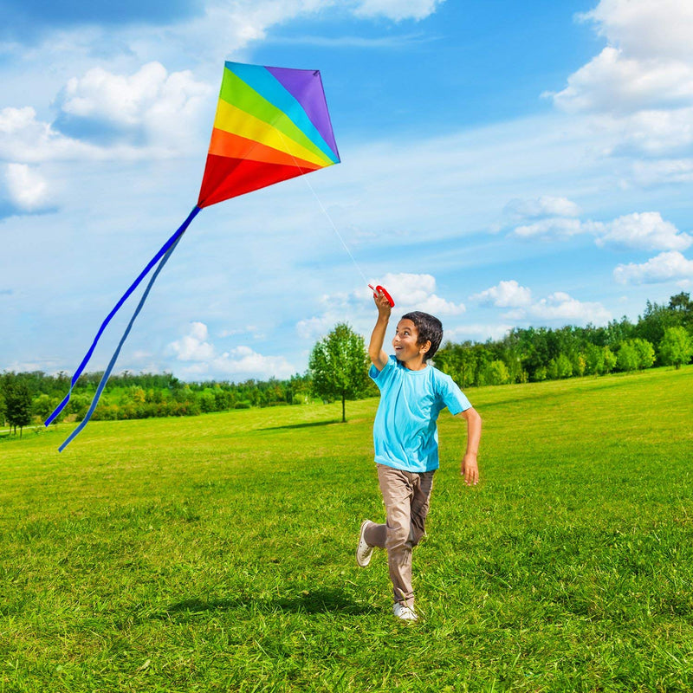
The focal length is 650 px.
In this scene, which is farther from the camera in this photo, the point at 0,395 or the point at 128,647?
the point at 0,395

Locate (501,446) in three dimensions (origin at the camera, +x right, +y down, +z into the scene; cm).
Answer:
(512, 331, 2161)

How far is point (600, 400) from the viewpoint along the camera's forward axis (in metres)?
45.9

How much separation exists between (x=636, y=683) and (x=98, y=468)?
19898 mm

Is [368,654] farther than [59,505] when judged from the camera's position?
No

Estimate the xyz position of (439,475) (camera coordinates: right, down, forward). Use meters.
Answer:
(1.95, 2.69, 13.66)

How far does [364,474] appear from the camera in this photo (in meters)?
14.1

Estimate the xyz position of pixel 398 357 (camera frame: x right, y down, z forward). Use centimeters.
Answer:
(41, 9, 524)

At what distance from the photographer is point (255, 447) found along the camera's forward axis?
2792 centimetres

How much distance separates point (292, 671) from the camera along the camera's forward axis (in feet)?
13.6

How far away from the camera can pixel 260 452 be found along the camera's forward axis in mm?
24297

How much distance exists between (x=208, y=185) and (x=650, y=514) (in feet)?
22.2

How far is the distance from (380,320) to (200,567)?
131 inches

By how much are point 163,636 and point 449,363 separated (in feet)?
243

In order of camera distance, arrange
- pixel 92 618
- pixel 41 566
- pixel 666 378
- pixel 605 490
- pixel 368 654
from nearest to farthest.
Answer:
pixel 368 654 → pixel 92 618 → pixel 41 566 → pixel 605 490 → pixel 666 378

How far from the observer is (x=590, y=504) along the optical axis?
30.6 feet

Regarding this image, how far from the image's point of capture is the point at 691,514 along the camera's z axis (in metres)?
8.32

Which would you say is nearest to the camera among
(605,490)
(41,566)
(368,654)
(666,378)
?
(368,654)

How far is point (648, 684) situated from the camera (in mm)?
3916

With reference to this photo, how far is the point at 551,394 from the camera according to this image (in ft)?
181

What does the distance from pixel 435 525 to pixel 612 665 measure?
3969 mm

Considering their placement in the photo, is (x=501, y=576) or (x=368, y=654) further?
(x=501, y=576)

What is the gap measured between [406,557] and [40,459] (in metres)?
27.0
